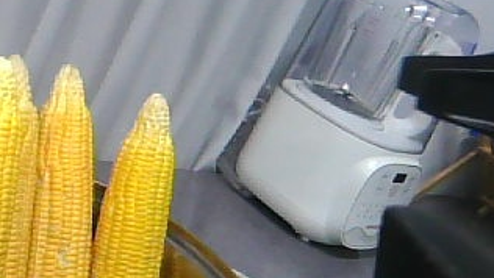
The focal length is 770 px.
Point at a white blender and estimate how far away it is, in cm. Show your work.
Location: (332, 150)
Edge pixels: (287, 70), (424, 146)
Size in pixels = √((424 - 287)² + (146 - 70)²) = 157 px
Real size ≈ 21.3 cm
Distance from the camera = focal length × real size / size in pixels = 770 × 21.3 / 157 = 104.5 cm
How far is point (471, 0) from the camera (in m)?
1.310
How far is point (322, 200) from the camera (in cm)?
100.1
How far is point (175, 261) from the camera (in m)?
0.548
